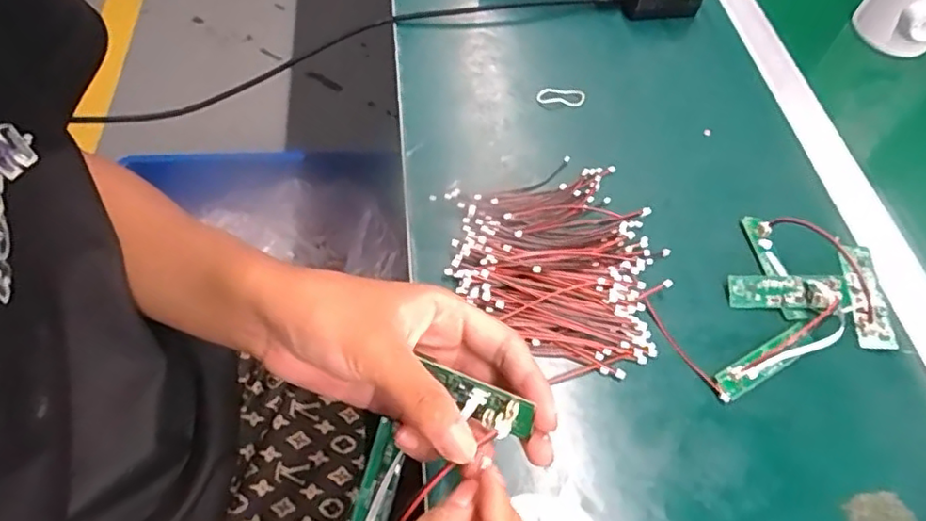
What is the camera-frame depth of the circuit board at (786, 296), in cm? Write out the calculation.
Edge pixels: (727, 293), (845, 296)
Actual size parallel to the image plane ≈ 8.3 cm
Size in the image = √((845 − 727)² + (296 − 293)²) = 118 px
Focal length ≈ 600 px
Distance = focal length × actual size / size in the image = 600 × 8.3 / 118 = 42.2 cm
